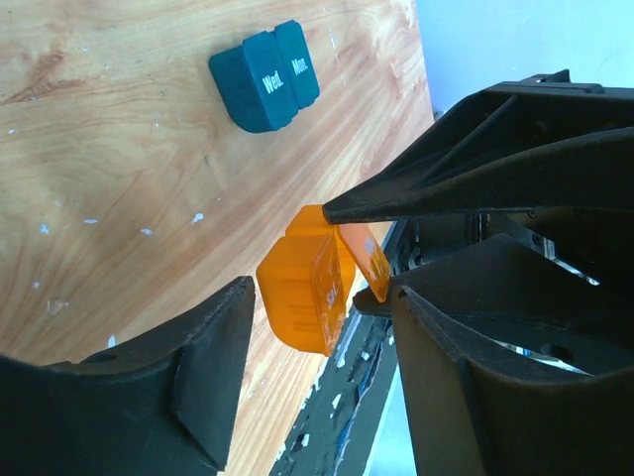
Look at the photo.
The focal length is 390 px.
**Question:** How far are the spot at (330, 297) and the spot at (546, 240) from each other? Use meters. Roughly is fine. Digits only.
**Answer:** 0.10

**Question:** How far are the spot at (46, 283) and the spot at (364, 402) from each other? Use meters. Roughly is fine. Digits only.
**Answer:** 0.26

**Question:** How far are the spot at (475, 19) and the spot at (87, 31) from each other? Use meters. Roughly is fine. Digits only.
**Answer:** 0.59

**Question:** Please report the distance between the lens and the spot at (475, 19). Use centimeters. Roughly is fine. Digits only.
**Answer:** 56

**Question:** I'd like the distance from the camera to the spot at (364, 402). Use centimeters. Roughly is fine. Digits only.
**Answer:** 31

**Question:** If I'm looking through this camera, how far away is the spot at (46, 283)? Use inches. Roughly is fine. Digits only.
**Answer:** 4

